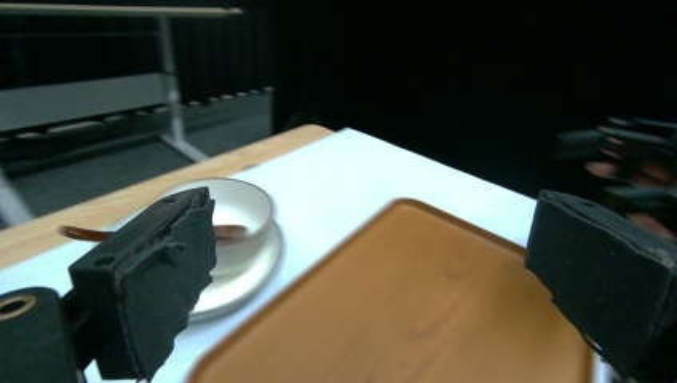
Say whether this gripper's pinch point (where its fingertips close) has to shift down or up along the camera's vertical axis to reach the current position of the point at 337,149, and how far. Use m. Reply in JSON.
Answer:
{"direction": "up", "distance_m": 0.089}

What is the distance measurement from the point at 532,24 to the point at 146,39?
1838 millimetres

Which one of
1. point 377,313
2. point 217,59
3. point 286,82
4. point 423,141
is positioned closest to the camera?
point 377,313

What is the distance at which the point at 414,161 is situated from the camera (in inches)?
25.82

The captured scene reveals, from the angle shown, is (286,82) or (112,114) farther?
(112,114)

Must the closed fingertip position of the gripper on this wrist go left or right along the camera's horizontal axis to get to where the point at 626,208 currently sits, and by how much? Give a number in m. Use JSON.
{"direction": "right", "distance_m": 0.216}

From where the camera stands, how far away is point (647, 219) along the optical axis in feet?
0.93

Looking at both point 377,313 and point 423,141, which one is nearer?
point 377,313

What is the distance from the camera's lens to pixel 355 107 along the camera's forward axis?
1.55 meters

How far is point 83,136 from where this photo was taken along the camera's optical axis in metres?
1.84

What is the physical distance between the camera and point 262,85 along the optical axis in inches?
110.92

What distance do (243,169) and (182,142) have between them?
1490 millimetres

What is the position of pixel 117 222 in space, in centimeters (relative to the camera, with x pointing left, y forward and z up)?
(27.2, 42.3, -3.8)

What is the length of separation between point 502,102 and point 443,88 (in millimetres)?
215

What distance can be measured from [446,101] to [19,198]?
5.658 ft

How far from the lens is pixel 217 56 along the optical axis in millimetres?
2394

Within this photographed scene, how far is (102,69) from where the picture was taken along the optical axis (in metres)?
1.72

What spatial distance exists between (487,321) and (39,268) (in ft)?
1.47

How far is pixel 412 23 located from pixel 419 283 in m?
1.15

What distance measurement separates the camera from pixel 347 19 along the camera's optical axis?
1438mm

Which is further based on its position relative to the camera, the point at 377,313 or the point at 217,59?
the point at 217,59

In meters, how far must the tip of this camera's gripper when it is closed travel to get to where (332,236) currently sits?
0.33

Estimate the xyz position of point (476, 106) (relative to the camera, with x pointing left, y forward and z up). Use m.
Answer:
(-0.473, 1.184, 0.294)

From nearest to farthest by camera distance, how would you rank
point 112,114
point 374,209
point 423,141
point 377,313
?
point 377,313 < point 374,209 < point 423,141 < point 112,114

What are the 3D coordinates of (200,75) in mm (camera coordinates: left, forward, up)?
(940, 2351, 792)

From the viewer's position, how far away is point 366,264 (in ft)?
1.30

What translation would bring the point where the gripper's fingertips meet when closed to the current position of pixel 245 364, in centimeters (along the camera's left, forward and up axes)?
(8.5, 16.6, -13.3)
